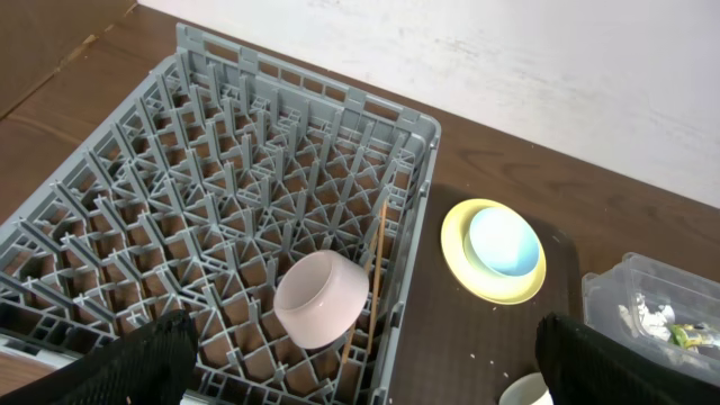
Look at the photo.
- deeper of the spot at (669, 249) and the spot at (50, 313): the spot at (669, 249)
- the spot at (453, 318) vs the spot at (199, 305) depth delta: 72 millimetres
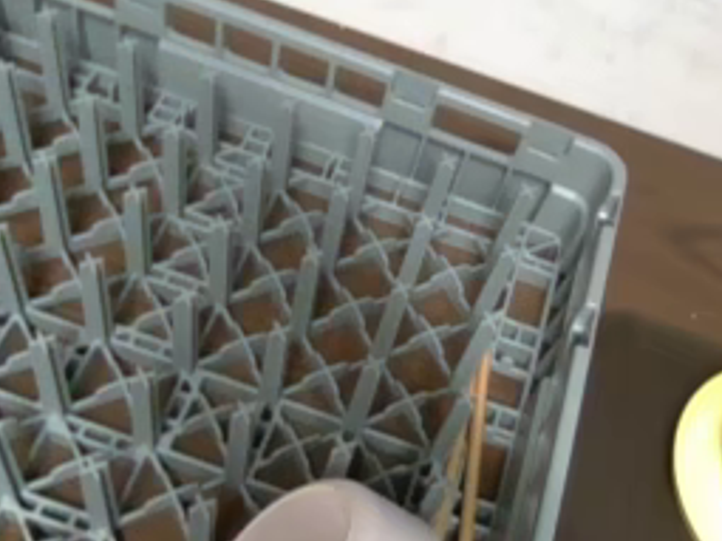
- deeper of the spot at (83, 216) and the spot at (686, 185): the spot at (686, 185)
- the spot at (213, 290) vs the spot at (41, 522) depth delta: 99 millimetres
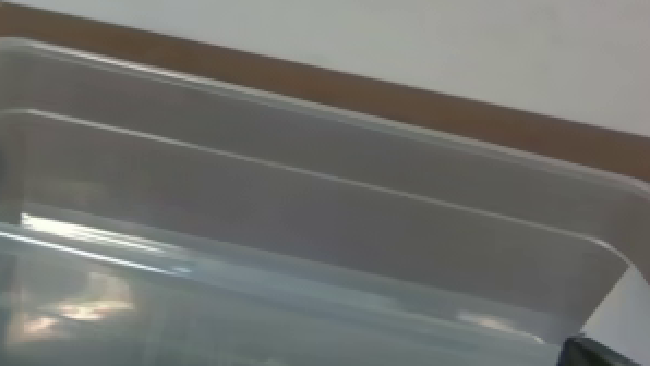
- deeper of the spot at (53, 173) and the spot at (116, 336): the spot at (53, 173)
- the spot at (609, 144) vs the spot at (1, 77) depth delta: 356 millimetres
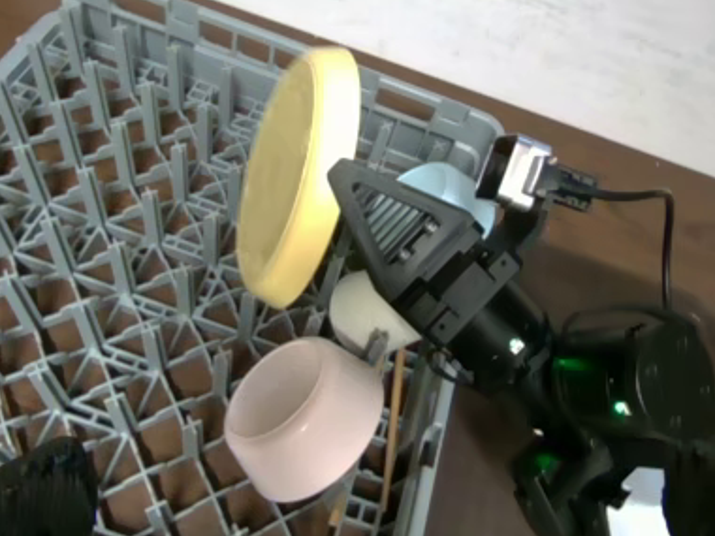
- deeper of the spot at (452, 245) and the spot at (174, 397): the spot at (174, 397)
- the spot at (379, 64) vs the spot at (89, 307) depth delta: 238 millimetres
